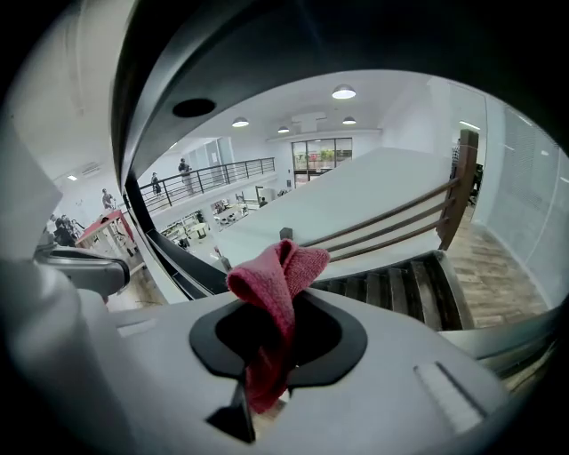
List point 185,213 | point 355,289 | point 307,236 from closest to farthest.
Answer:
1. point 355,289
2. point 307,236
3. point 185,213

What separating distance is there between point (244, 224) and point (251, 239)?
30.6 centimetres

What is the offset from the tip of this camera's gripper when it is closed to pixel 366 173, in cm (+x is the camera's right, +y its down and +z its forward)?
(80.2, -50.9, 103.1)

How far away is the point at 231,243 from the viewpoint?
9.349ft

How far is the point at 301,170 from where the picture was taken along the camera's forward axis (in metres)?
7.44

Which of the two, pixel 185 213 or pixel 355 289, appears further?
pixel 185 213

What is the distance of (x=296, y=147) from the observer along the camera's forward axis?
701.6 centimetres

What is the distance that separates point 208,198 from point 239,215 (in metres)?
2.13

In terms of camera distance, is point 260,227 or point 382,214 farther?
point 260,227

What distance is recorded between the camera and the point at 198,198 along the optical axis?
3959 millimetres

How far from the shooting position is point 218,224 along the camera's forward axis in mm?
5179

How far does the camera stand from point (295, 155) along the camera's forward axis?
724.8 centimetres

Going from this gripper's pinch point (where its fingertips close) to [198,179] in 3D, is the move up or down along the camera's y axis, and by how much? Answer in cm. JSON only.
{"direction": "up", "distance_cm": 149.2}

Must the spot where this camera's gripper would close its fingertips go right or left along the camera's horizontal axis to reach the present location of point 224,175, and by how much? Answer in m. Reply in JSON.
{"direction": "left", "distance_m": 2.548}

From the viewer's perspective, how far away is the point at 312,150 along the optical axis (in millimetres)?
6691

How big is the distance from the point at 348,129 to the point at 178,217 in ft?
24.53

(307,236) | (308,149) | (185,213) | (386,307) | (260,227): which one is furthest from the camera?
(308,149)

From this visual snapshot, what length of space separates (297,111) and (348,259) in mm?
5810

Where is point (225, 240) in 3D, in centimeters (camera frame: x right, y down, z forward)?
(-137.1, 45.5, 294.1)

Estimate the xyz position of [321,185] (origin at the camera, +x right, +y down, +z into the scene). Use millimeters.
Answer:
(406, -392, 1418)

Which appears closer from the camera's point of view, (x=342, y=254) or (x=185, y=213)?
(x=342, y=254)

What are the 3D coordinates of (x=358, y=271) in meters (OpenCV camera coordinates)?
(0.978, 0.668, 1.570)

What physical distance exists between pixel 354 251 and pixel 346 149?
6227 mm

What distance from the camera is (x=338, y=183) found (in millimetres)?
1318

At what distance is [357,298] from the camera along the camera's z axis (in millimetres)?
1273

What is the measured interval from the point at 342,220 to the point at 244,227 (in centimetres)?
168.6

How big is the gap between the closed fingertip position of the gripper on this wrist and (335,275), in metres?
1.97
